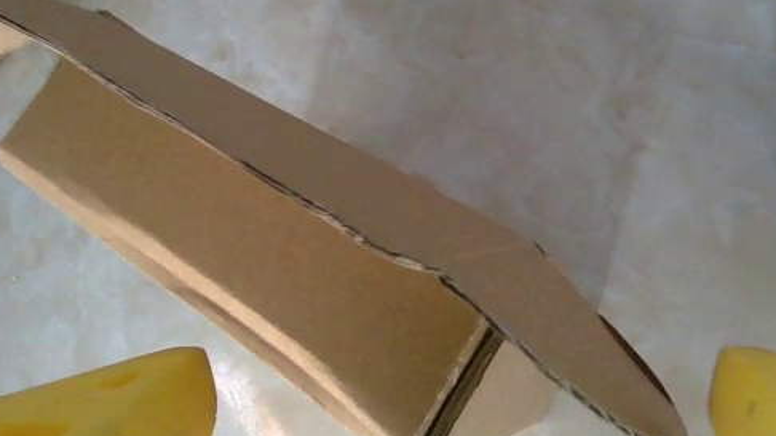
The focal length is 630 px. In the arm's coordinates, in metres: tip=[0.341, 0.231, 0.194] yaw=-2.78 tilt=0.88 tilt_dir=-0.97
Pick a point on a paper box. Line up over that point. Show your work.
Paper box: at (425, 323)
Going straight down, the gripper lands at: (582, 393)
Offset right in the image ≈ -0.018 m
Offset up in the image ≈ 0.013 m
Image right, in the arm's axes = (cos(yaw), sin(yaw)) = (cos(-2.78), sin(-2.78)) = (-0.935, -0.354)
Image up, in the arm's axes = (-sin(yaw), cos(yaw)) = (0.354, -0.935)
Move = offset right × image right + offset up × image up = -0.018 × (-0.935, -0.354) + 0.013 × (0.354, -0.935) = (0.021, -0.006) m
New position = tip + move = (0.341, 0.231) + (0.021, -0.006) = (0.362, 0.225) m
Length of the move = √(0.021² + (-0.006)²) = 0.022 m
Lined up before the move (within 0.02 m)? 0.022 ≥ 0.02, so no
